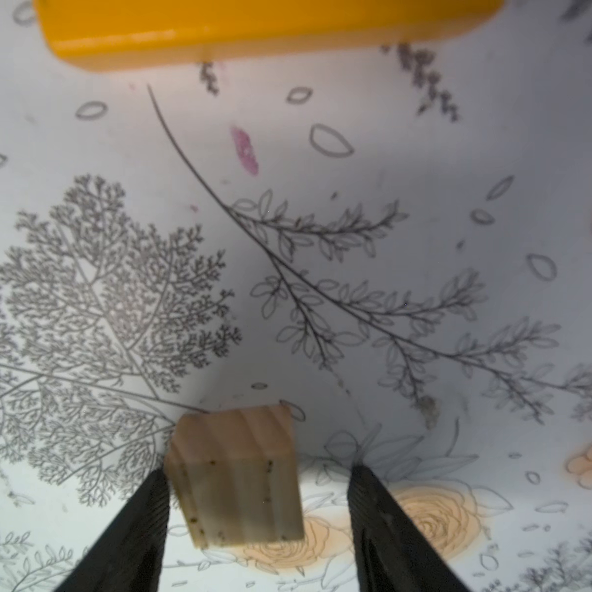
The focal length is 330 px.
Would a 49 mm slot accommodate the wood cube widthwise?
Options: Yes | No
Yes
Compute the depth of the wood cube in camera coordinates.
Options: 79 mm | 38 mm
79 mm
